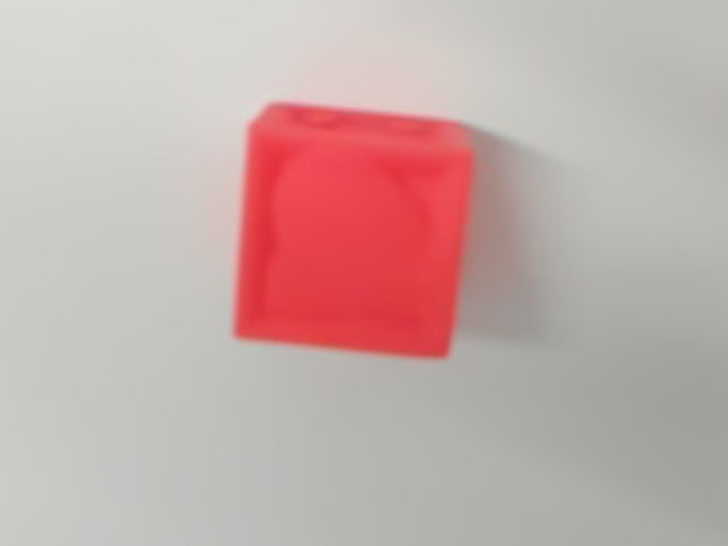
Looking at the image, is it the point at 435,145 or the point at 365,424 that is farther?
the point at 365,424

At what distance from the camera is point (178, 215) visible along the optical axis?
12.54 inches

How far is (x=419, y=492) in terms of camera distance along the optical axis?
339mm

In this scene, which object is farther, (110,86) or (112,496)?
(112,496)

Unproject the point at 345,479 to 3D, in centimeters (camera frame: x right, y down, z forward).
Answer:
(-0.6, 6.3, 33.8)

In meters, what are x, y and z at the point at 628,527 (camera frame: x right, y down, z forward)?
(0.082, 0.079, 0.341)

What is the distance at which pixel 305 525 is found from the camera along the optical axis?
342 mm

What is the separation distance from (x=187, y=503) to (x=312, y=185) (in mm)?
126

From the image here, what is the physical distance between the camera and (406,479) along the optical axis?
1.108ft

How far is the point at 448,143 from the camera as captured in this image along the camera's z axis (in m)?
0.270

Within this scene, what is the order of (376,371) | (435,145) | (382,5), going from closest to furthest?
(435,145) → (382,5) → (376,371)

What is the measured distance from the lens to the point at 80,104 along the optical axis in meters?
0.311

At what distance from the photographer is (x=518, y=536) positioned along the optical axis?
0.342m

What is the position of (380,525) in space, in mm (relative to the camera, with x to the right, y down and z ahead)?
(5, 78, 342)

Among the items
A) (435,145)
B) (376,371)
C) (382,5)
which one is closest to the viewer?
(435,145)

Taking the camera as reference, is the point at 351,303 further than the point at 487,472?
No

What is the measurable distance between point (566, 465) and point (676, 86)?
11.7 centimetres

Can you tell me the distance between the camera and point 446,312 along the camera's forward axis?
0.888 ft

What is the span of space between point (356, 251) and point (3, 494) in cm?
14.9

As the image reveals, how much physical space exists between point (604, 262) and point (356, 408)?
0.085 metres

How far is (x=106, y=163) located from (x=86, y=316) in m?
0.046

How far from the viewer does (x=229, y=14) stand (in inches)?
11.98

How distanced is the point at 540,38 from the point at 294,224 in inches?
3.61
